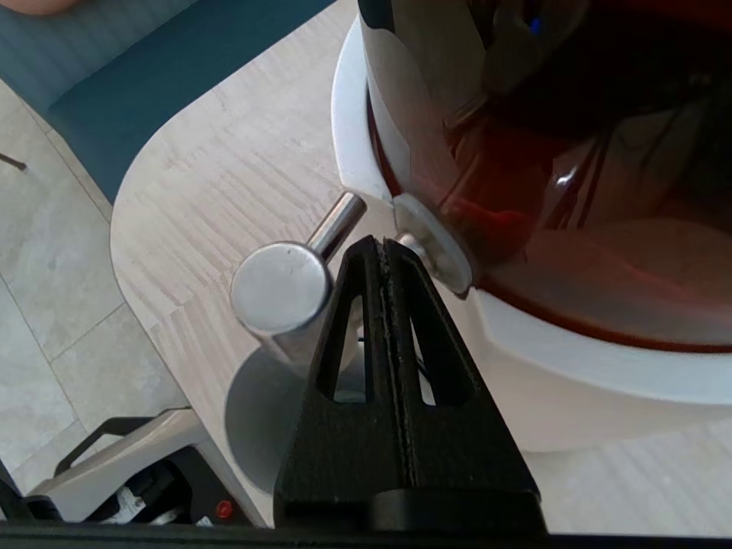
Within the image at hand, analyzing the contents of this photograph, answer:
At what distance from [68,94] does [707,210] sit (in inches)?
46.76

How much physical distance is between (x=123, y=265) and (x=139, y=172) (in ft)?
0.332

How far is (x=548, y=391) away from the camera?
0.484ft

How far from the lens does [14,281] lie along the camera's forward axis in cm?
137.4

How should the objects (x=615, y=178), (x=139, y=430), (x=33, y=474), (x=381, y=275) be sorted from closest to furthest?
(x=615, y=178) → (x=381, y=275) → (x=139, y=430) → (x=33, y=474)

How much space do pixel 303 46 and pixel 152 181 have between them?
0.208 meters

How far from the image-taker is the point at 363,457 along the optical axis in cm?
7.2

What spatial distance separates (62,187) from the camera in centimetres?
148.5

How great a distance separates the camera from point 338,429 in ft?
0.251

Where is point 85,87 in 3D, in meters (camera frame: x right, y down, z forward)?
(-0.587, -0.392, 0.976)

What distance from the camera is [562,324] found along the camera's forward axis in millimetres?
132

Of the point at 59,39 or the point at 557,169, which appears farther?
the point at 59,39

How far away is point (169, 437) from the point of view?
87.3 centimetres

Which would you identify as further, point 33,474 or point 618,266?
point 33,474

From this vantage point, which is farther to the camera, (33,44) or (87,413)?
(87,413)

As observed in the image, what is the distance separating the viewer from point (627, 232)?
9.6cm

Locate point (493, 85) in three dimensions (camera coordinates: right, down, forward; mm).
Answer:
(23, -34, 88)

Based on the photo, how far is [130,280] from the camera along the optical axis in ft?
1.394

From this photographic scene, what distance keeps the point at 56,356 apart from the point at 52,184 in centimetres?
58.7

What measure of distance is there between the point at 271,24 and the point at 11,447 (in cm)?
121.1

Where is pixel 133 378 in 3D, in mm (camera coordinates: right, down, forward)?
(-595, 265, 1199)

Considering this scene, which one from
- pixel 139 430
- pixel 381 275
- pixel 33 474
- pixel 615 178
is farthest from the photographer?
pixel 33 474

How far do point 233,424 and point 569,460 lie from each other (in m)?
0.234
